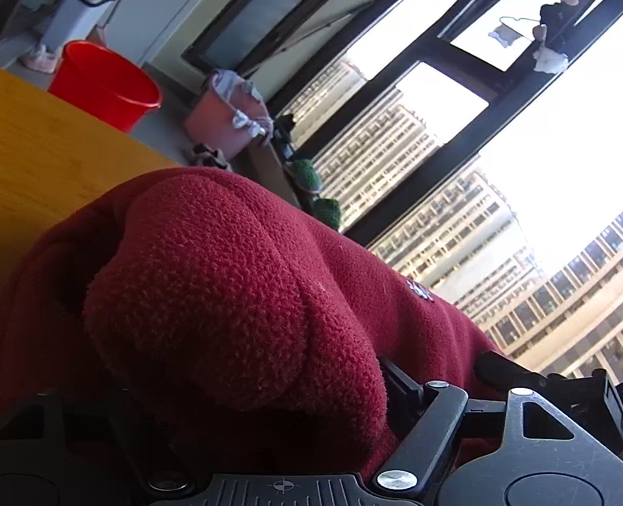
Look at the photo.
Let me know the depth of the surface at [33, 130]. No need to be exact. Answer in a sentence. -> The z-distance from the camera to the surface at [33, 130] is 0.2m.
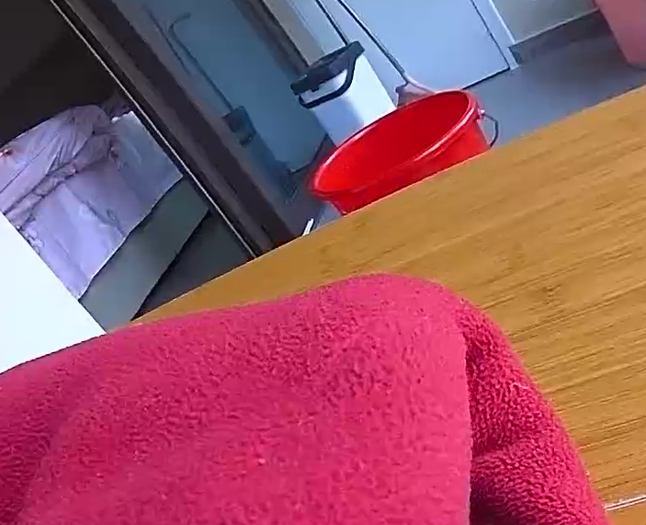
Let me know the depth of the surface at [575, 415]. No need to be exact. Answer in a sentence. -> The z-distance from the camera to the surface at [575, 415] is 0.2m.
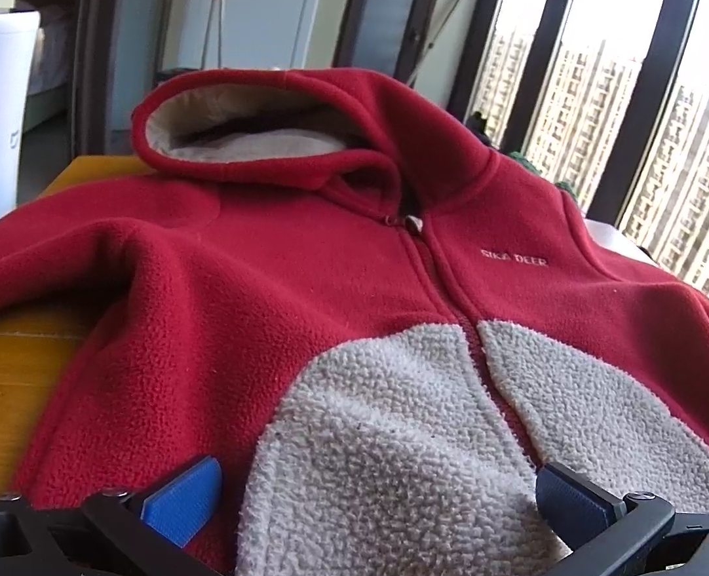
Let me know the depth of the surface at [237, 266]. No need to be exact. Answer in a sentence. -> The z-distance from the camera to the surface at [237, 266] is 0.2m.
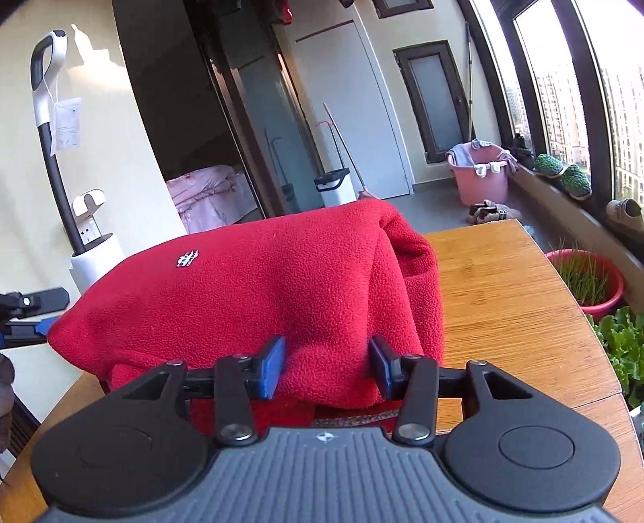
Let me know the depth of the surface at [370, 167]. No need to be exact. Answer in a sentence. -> The z-distance from the camera to the surface at [370, 167] is 2.3m.
